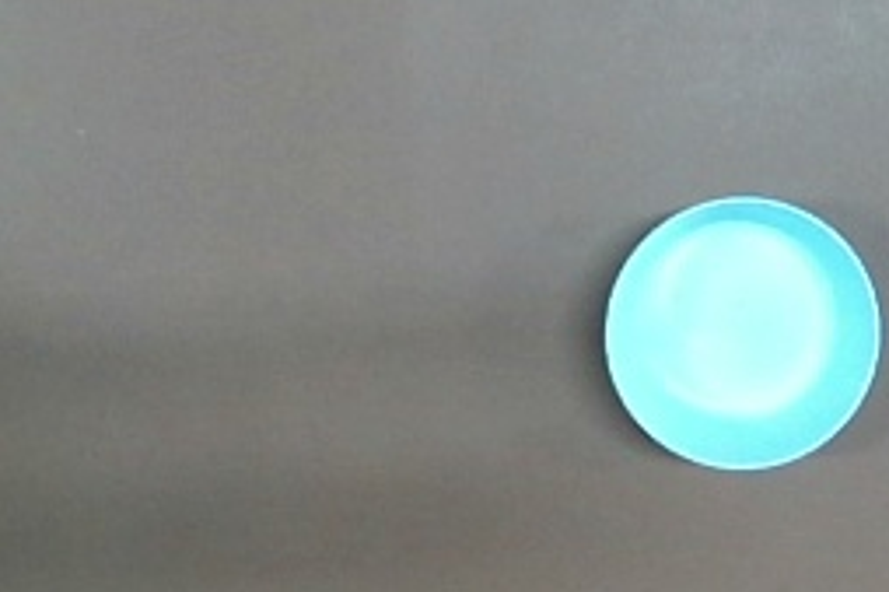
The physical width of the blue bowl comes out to 0.12 metres.
